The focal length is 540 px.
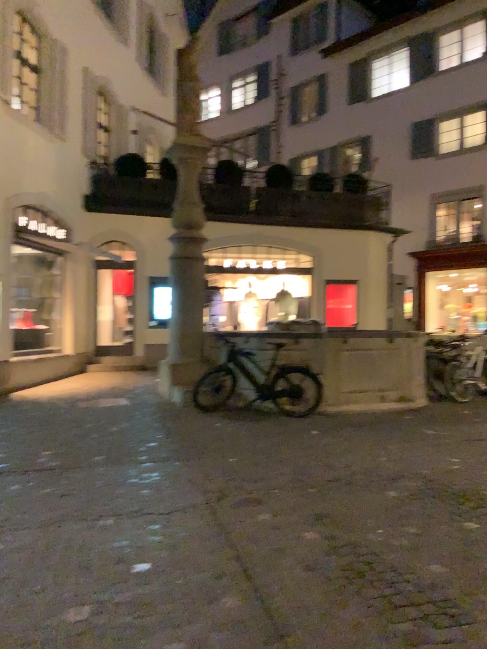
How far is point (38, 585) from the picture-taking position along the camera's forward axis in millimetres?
2619

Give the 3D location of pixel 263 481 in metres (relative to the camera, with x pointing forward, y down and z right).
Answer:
(4.36, 1.33, 0.17)

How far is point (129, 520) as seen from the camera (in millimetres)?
3482

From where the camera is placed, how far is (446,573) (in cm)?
277

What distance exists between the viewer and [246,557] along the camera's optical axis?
292 centimetres

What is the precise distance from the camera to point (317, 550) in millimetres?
3025

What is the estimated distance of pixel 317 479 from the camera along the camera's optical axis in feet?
14.5

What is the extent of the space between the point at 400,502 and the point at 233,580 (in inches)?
65.5

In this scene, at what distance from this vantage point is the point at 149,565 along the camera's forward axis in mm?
2822

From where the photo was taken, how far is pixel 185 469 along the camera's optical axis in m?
4.70

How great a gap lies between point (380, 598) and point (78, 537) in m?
1.75

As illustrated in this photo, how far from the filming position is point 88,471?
15.1ft

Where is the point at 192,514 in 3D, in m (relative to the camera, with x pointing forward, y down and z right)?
(3.58, 1.31, -0.33)

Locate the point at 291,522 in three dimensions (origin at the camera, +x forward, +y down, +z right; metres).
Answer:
(3.45, 1.31, 0.31)
